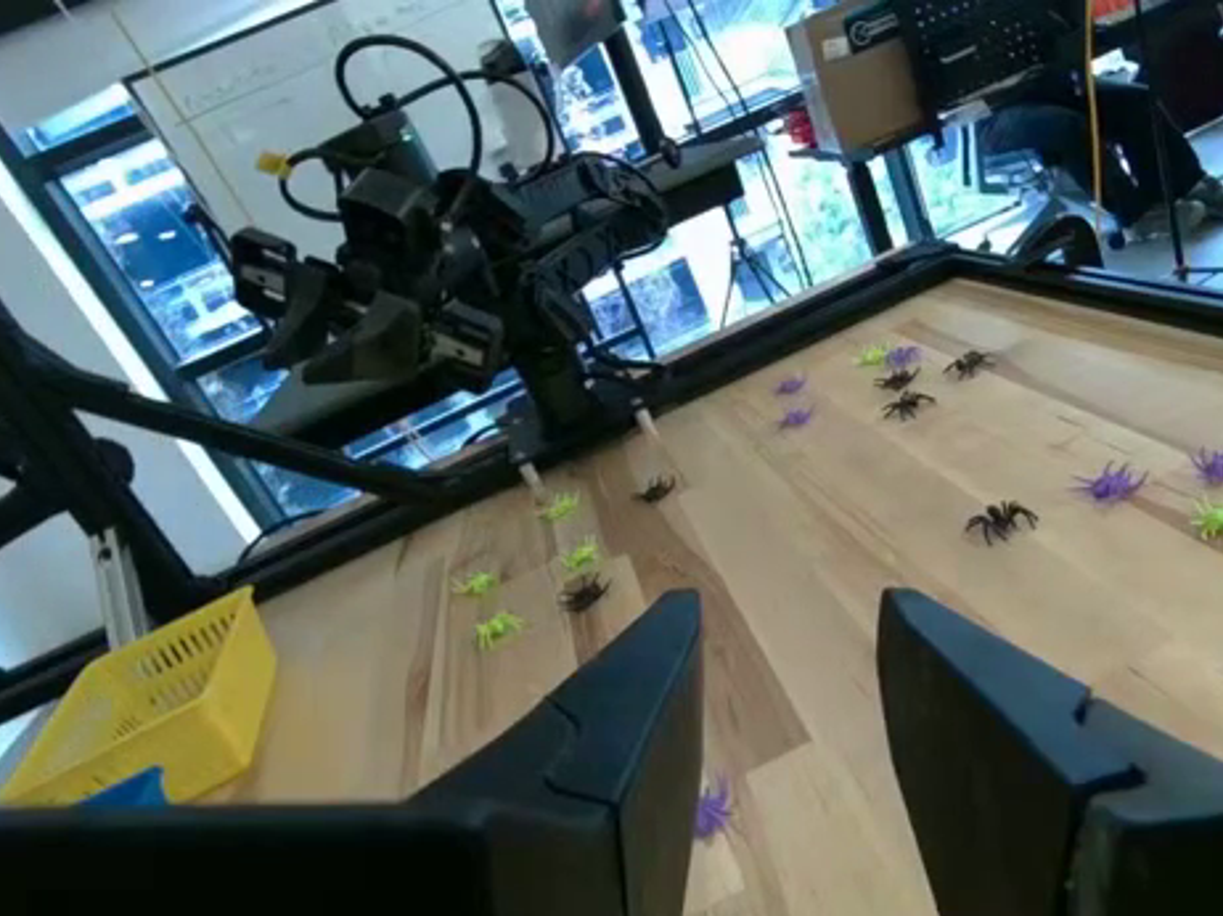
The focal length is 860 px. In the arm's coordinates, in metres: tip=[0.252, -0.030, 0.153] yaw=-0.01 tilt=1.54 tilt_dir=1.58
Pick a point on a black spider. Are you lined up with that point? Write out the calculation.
Black spider: pixel (996, 520)
Going straight down, the gripper lands: below the picture
Error right in the picture ≈ 0.070 m
Error up in the picture ≈ 0.287 m
Picture right, in the arm's axes = (cos(yaw), sin(yaw)) = (cos(-0.01), sin(-0.01)) = (1.000, -0.010)
Picture up, in the arm's axes = (-sin(yaw), cos(yaw)) = (0.010, 1.000)
Move = error right * picture right + error up * picture up = 0.070 * (1.000, -0.010) + 0.287 * (0.010, 1.000) = (0.073, 0.286) m
New position = tip + move = (0.252, -0.030) + (0.073, 0.286) = (0.325, 0.256) m
Length of the move = sqrt(0.073^2 + 0.286^2) = 0.295 m
Lined up (within 0.02 m)? 0.295 >= 0.02, so no
